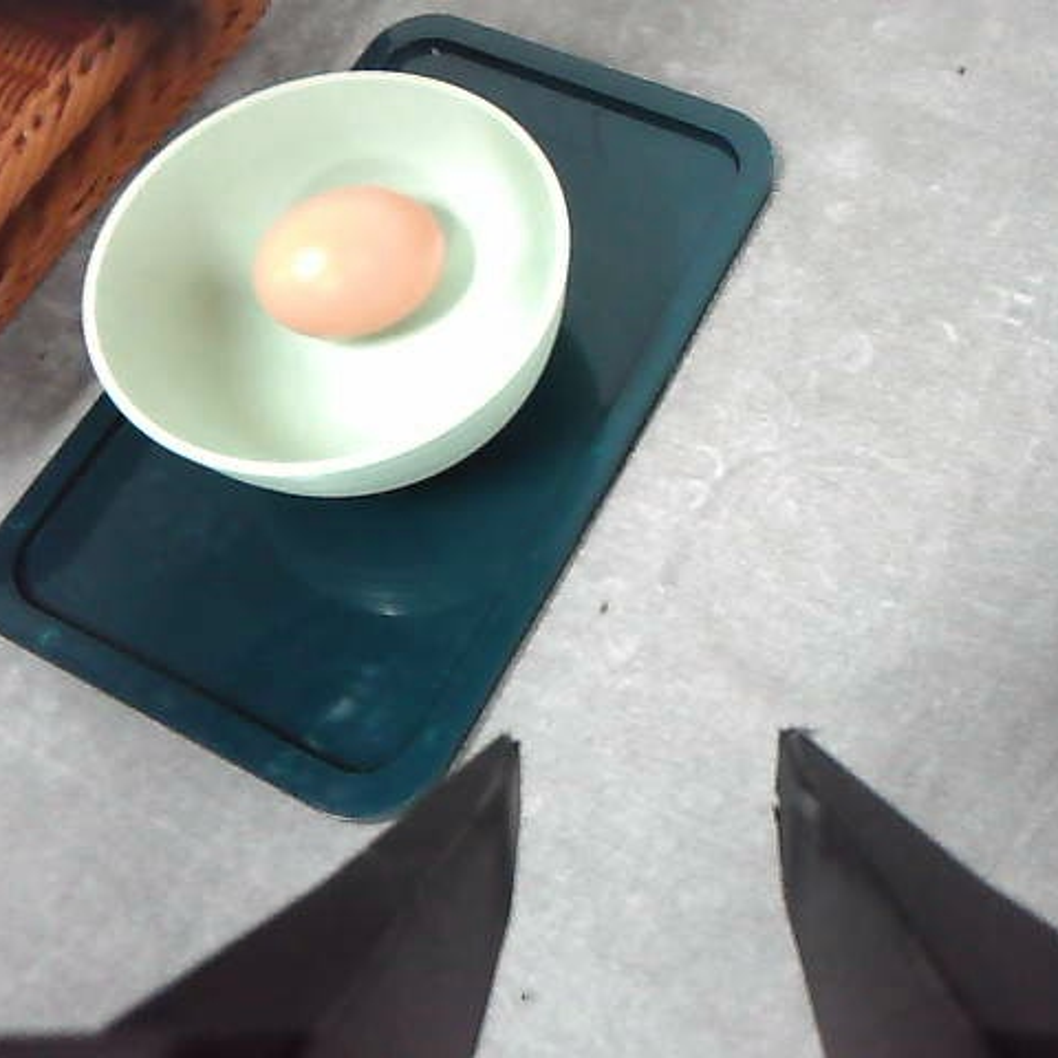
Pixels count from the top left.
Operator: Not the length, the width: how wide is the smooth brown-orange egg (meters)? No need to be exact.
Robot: 0.06 metres
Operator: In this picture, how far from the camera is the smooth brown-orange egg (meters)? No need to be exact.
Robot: 0.30 metres
